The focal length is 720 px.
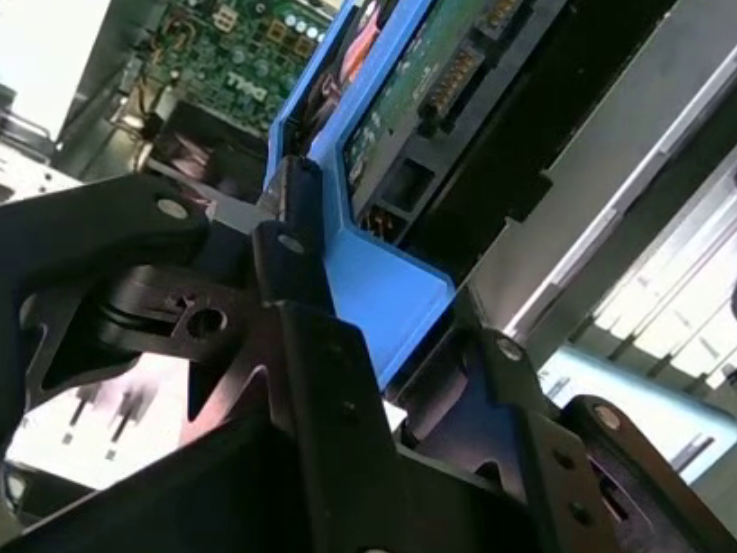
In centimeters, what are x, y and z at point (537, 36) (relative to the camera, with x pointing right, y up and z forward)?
(2.9, 4.1, 12.5)

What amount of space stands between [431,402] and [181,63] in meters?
0.36

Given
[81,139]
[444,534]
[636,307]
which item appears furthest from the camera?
[636,307]

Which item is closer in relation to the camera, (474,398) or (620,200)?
(474,398)

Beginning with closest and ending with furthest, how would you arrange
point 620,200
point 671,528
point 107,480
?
point 671,528 < point 620,200 < point 107,480

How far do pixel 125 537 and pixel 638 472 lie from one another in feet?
0.27

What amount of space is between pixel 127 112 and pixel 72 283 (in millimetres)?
362

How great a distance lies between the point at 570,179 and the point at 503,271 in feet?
0.20

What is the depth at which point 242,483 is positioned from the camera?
0.08 metres

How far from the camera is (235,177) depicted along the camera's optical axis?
1.168ft

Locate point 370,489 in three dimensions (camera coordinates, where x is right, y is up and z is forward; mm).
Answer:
(0, -22, 75)

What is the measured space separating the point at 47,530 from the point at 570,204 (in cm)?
34.9

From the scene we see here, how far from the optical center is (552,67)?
0.13m

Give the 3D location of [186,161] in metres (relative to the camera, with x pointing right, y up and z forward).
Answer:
(-0.089, 0.056, 0.344)

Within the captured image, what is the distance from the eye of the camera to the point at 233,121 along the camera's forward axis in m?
0.45

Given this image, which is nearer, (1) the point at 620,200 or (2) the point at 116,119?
(1) the point at 620,200

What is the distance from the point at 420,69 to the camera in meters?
0.14

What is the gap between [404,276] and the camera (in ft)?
0.43

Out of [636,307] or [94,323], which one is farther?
[636,307]

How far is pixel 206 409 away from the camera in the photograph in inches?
4.10

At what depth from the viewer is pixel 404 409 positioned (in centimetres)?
13.1

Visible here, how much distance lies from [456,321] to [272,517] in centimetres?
7.0

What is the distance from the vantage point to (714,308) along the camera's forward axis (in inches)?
22.52
